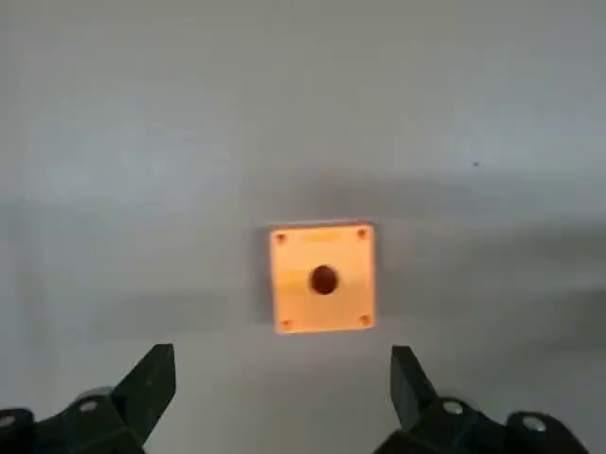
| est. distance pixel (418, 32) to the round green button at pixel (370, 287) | Not in this picture |
| camera-to-orange button box at pixel (322, 279) distance | 265 millimetres |
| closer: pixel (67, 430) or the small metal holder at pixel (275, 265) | Not found |
